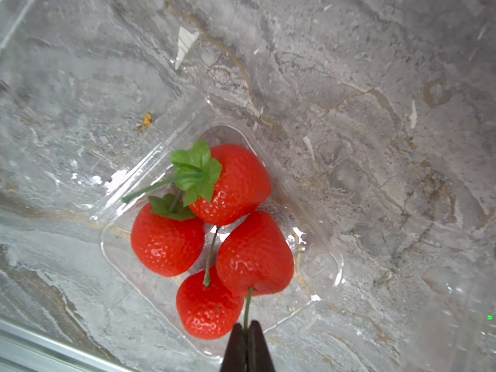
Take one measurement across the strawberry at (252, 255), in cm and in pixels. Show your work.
Physical size ≈ 3.6 cm
Edge pixels: (230, 233), (285, 288)
Apparent size = √((285 - 230)² + (288 - 233)²) = 78 px
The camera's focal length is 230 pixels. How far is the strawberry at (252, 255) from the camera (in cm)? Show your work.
Depth = focal length × physical size / apparent size = 230 × 3.6 / 78 = 10.6 cm
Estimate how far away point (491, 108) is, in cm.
12.0
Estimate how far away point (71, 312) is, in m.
0.177
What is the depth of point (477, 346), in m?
0.160
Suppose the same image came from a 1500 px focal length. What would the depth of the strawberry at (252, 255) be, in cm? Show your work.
Depth = focal length × physical size / apparent size = 1500 × 3.6 / 78 = 69.2 cm
